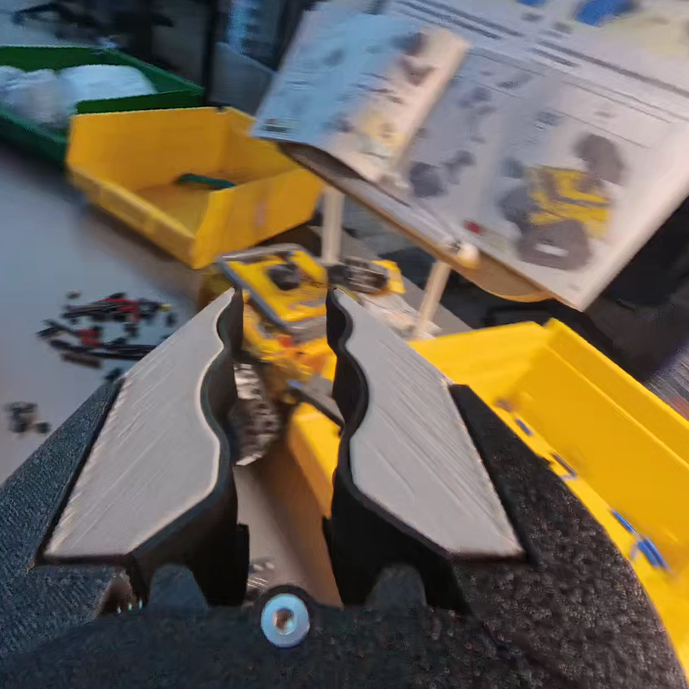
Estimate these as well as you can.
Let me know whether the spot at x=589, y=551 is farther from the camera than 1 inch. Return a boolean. true
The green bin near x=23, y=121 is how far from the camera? about 20.5 inches
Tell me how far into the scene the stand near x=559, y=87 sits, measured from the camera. about 13.0 inches
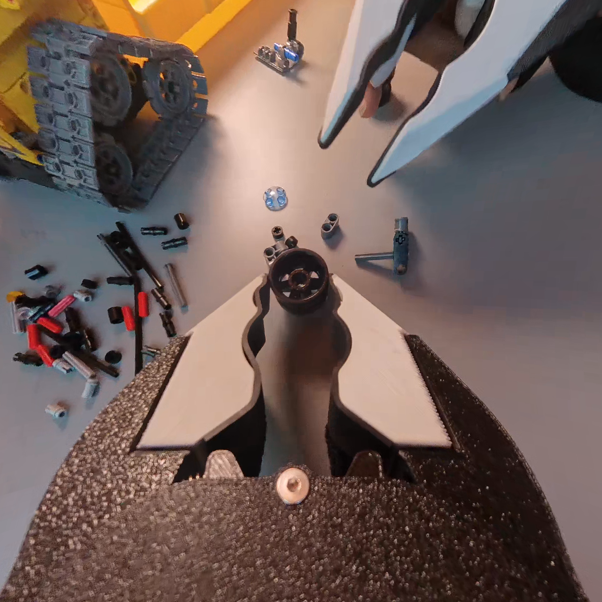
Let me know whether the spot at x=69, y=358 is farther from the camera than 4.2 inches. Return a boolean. true
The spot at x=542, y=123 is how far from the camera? about 7.8 inches
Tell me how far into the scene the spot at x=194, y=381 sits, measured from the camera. about 3.0 inches
